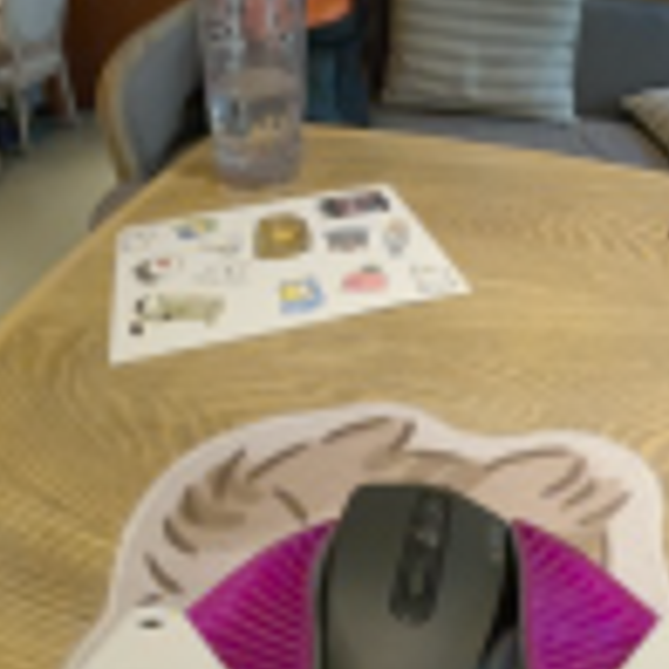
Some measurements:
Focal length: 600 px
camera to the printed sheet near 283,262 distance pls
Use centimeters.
39.8 centimeters
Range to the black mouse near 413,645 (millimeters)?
107 millimeters
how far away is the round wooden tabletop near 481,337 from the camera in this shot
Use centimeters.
33.0 centimeters
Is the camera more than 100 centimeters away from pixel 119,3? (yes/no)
Yes
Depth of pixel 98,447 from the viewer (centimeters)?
28.1 centimeters
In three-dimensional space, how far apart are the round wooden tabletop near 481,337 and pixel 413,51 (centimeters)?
106.6 centimeters
